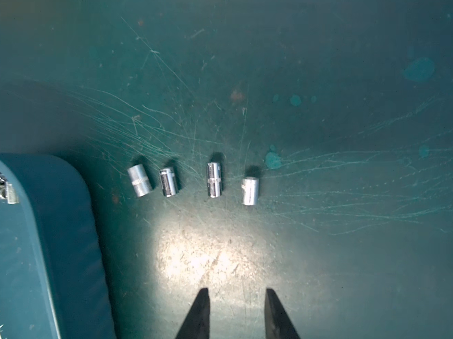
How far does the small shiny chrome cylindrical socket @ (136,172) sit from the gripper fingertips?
The gap is 129mm.
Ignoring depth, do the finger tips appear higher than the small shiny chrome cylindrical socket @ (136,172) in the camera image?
No.
